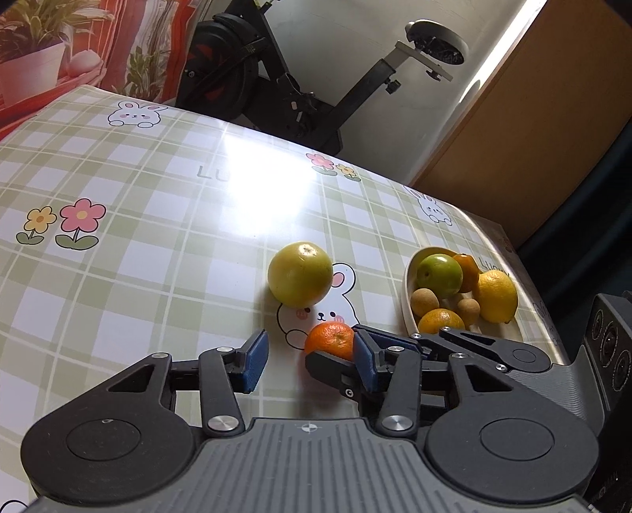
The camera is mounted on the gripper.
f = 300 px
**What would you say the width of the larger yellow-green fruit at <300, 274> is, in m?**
Approximately 0.046m

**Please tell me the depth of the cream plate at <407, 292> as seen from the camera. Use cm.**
Approximately 23.6cm

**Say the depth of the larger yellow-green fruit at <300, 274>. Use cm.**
Approximately 18.9cm

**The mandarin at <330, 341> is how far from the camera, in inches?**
Approximately 6.9in

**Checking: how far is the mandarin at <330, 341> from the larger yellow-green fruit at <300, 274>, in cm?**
Approximately 4.6cm

